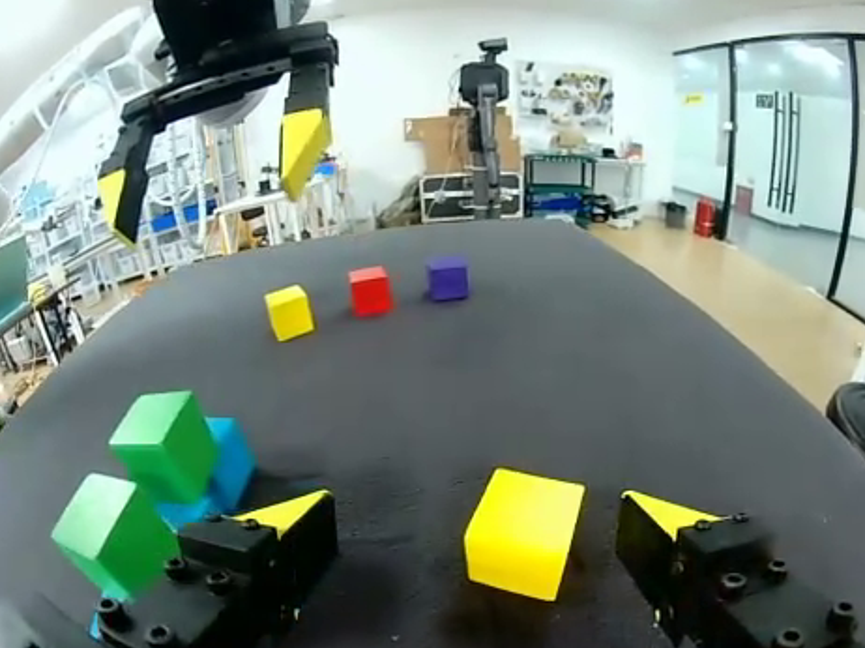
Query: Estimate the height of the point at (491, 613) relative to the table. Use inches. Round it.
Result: 0
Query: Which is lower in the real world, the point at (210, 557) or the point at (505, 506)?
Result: point at (505, 506)
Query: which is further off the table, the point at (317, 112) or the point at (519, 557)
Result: point at (317, 112)
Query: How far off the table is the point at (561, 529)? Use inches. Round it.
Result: 1
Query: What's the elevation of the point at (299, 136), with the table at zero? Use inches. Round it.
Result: 6
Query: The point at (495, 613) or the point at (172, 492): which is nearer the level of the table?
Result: point at (495, 613)
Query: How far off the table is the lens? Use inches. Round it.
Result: 5
